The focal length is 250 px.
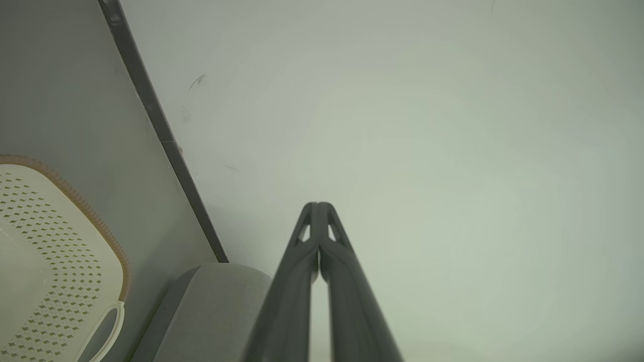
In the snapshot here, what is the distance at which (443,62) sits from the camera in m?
0.404

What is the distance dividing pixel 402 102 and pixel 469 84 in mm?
114

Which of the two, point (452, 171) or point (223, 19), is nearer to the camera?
point (223, 19)

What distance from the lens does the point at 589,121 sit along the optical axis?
42.5 cm

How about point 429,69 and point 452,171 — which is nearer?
point 429,69

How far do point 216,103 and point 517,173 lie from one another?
0.624 meters

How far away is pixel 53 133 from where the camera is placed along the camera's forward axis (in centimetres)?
32.1

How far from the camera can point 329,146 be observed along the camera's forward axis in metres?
0.497

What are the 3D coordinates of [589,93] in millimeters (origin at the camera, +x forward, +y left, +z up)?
(401, -470, 174)

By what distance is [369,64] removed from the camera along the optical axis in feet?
1.376

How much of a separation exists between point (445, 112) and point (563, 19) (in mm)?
218

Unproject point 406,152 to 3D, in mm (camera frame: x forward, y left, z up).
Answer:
(485, -166, 79)

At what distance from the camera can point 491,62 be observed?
396 millimetres

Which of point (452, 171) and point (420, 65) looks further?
point (452, 171)

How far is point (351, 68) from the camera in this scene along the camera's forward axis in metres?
0.426

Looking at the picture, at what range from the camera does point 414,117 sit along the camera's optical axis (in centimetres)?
45.3

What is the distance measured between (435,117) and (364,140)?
0.445 feet

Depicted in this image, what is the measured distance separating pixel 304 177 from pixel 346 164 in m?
0.097

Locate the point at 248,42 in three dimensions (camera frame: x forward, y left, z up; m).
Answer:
(0.424, 0.129, 0.263)

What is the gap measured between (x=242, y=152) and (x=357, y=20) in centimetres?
33.1

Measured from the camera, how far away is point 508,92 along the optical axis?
1.360 feet
